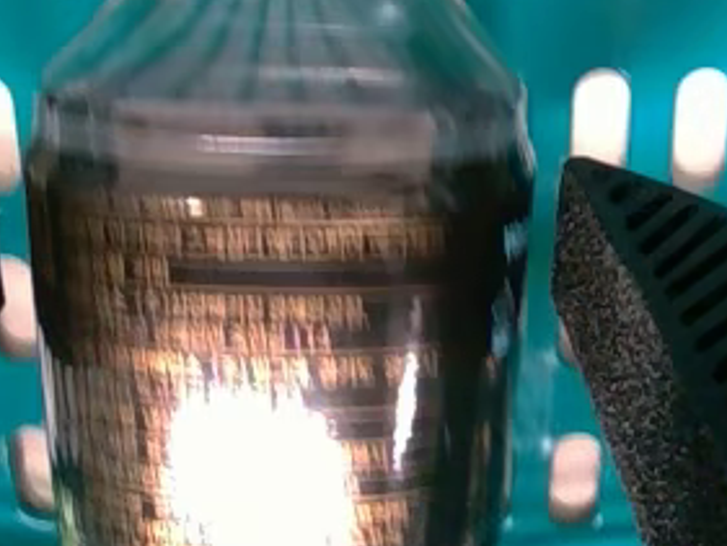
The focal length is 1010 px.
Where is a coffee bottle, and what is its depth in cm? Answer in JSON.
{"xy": [265, 342], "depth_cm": 11.6}
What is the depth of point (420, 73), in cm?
11.7
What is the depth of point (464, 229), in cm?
11.7
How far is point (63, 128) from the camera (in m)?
0.121
